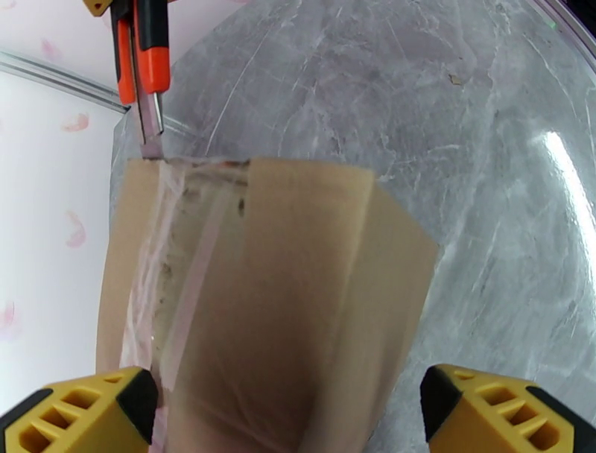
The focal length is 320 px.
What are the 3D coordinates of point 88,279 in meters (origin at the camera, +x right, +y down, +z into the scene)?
(-0.337, 0.077, 0.434)

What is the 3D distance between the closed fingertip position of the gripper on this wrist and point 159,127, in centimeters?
11.3

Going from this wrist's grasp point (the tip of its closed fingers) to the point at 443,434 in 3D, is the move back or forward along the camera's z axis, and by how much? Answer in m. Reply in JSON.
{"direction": "back", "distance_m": 0.020}

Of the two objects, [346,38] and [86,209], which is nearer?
[346,38]

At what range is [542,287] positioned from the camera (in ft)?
0.517

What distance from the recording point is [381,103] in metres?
0.245

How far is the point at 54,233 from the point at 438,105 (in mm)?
554

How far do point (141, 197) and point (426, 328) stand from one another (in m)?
0.199

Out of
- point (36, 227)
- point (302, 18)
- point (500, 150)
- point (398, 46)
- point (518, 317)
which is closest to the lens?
point (518, 317)

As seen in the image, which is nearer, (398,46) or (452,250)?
(452,250)

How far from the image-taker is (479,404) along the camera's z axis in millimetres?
60

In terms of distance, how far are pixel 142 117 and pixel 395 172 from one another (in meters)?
0.185

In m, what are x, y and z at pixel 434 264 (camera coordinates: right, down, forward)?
(0.101, 0.022, 0.202)

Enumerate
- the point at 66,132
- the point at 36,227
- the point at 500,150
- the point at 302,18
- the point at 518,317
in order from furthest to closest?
the point at 66,132, the point at 36,227, the point at 302,18, the point at 500,150, the point at 518,317

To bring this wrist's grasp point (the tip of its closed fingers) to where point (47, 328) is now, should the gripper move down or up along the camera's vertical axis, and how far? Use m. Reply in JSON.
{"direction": "down", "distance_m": 0.095}

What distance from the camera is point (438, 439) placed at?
7.3cm

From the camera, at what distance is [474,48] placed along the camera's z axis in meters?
0.198

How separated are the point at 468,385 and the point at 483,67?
0.248m

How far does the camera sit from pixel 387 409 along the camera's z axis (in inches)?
8.08

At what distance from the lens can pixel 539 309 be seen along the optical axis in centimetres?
15.7

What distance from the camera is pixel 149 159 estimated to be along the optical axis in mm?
125

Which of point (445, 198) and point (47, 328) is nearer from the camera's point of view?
point (445, 198)

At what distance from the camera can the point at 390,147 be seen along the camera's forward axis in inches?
9.33

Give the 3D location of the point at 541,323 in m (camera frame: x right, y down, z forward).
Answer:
(0.175, 0.063, 0.153)

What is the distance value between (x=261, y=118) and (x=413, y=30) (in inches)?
7.38

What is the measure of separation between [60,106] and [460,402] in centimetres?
71.3

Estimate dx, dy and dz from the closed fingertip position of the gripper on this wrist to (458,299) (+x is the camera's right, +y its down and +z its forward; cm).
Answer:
(11.6, -0.2, 10.3)
